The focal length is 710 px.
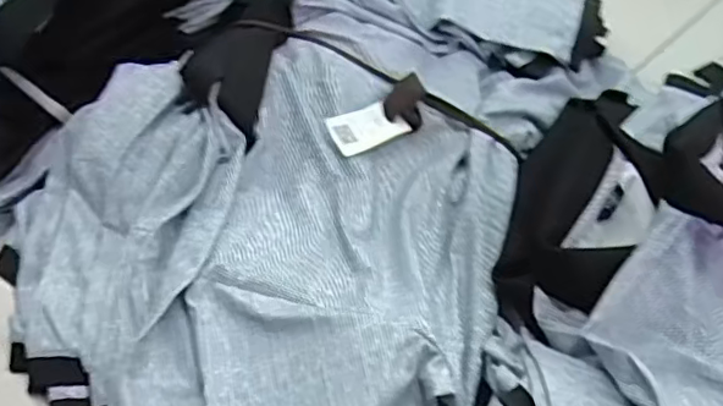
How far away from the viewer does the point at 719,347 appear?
0.547m

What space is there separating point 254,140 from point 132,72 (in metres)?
0.153

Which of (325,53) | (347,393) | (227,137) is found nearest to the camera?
(347,393)

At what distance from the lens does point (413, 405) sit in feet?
1.657

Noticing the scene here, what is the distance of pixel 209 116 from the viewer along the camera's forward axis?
2.110 ft

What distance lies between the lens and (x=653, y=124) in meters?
0.660

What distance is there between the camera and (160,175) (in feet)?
2.083

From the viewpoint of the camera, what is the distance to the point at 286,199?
628mm

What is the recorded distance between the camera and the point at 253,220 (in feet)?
1.992

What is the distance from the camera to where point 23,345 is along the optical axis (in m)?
0.565

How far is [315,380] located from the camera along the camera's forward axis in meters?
0.506

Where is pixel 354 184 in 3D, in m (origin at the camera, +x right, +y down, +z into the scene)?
(-0.006, -0.017, 0.630)

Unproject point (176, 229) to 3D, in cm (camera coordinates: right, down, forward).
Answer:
(-15.9, 2.3, 60.8)

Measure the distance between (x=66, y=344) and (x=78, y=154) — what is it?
0.190 m

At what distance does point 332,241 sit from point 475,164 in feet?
0.534

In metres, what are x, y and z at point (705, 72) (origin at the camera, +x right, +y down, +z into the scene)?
(0.407, -0.154, 0.836)

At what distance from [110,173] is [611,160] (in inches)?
17.30

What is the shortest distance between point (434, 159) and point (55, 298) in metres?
0.354

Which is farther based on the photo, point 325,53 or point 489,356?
point 325,53

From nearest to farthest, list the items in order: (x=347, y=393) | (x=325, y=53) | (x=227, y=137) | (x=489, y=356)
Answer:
(x=347, y=393) → (x=489, y=356) → (x=227, y=137) → (x=325, y=53)

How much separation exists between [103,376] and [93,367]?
1.2cm

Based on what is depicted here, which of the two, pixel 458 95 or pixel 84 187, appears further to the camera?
pixel 458 95

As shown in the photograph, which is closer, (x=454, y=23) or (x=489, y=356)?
(x=489, y=356)
